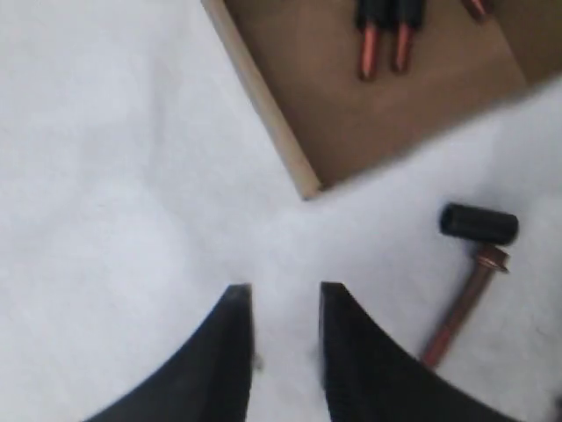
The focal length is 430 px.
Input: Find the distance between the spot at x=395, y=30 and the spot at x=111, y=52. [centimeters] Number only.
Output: 17
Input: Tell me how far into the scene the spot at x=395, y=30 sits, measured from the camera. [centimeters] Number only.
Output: 26
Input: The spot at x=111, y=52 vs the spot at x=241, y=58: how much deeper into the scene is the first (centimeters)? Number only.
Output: 5
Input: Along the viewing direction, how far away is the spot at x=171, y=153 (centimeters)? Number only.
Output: 25
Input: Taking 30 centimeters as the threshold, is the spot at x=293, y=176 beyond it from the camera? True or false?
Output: false
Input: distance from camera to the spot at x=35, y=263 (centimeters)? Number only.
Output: 23
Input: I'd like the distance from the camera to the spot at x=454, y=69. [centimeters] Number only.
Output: 26
